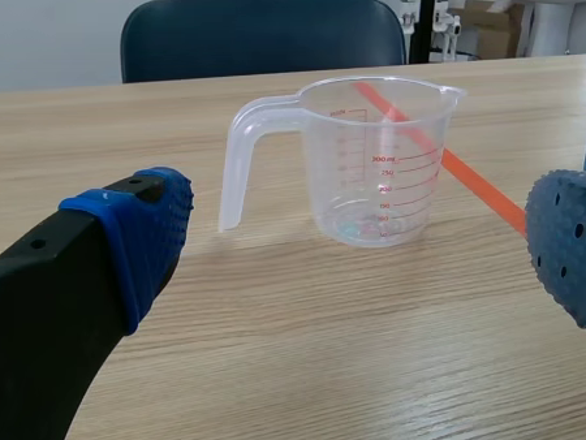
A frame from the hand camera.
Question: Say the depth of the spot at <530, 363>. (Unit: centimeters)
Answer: 23.1 cm

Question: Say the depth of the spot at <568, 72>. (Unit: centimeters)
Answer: 66.9 cm

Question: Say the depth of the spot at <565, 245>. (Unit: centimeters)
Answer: 10.1 cm

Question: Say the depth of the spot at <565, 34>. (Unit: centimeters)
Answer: 226.9 cm

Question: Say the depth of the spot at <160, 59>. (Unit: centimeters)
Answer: 75.3 cm

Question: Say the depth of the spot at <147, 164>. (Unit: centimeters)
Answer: 42.2 cm

